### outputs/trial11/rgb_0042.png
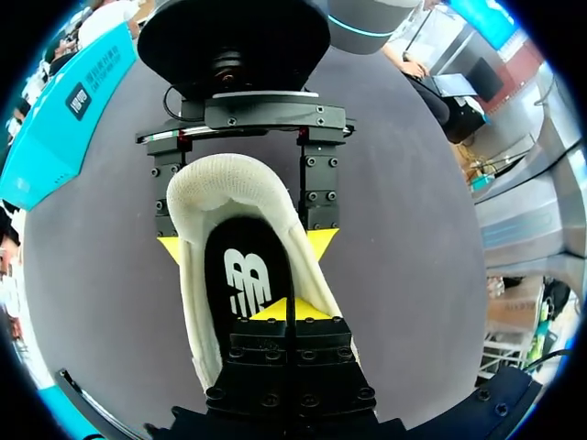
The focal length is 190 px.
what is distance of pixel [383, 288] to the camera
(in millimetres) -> 176 millimetres.
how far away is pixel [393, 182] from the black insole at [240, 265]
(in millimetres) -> 194 millimetres.
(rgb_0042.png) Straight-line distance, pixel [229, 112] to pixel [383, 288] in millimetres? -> 198 millimetres.
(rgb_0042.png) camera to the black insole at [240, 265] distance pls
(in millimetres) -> 128 millimetres.
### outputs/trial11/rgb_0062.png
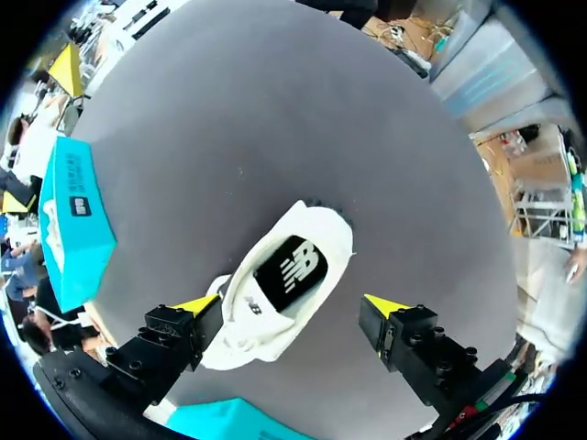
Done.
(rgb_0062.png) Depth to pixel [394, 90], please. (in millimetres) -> 217 millimetres.
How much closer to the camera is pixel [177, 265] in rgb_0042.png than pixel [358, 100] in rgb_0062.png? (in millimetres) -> 71 millimetres.
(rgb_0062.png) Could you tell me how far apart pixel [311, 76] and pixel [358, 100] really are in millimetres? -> 80 millimetres.
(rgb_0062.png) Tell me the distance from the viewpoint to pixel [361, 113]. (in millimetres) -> 226 millimetres.
